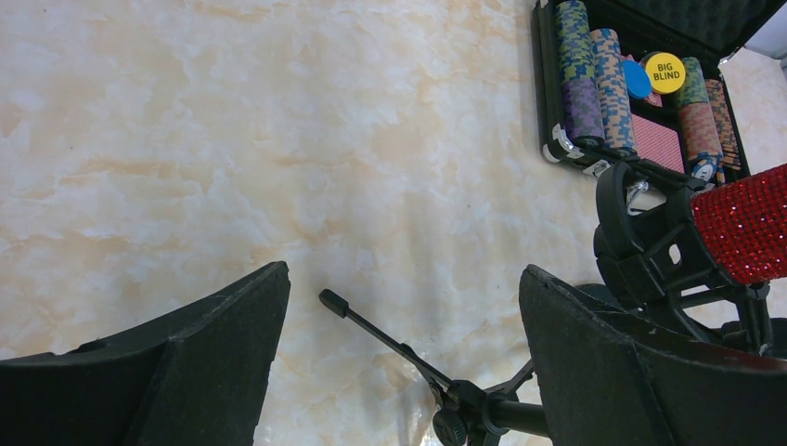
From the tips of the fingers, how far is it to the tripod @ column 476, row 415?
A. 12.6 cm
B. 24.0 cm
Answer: A. 12.6 cm
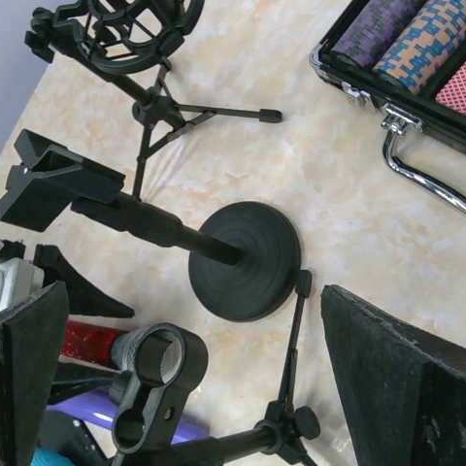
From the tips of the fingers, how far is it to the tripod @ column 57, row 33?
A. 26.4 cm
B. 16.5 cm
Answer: A. 26.4 cm
